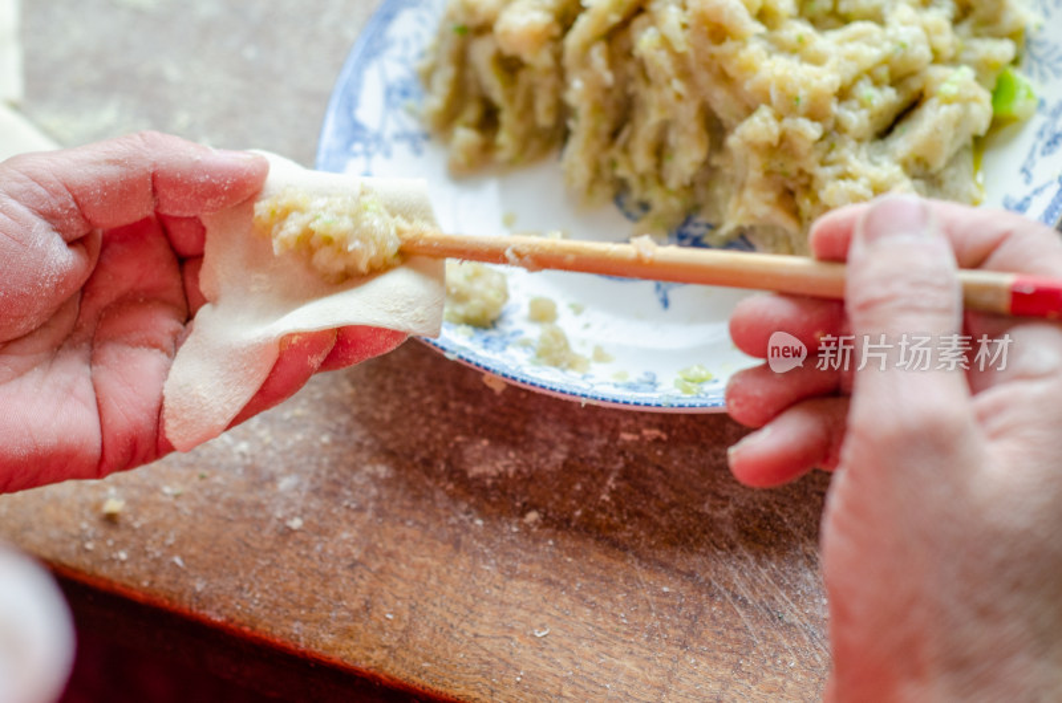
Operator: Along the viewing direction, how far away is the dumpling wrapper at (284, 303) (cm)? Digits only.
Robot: 31.1
